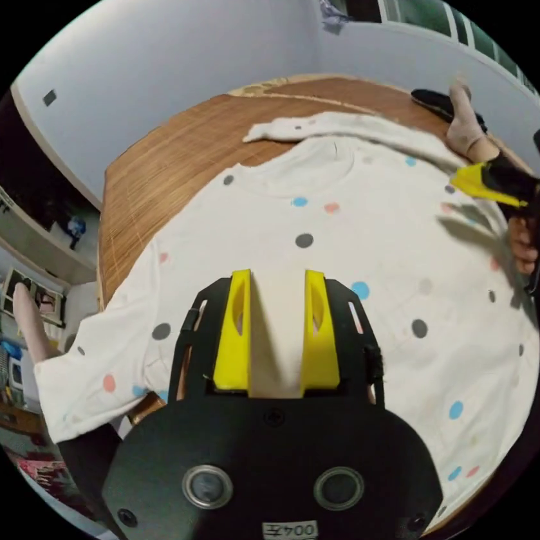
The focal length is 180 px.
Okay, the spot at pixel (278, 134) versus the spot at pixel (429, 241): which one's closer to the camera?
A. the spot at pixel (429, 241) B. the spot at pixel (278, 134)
A
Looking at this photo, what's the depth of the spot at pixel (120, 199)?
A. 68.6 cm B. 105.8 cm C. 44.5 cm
C
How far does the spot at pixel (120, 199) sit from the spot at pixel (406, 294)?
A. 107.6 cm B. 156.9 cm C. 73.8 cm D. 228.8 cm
C
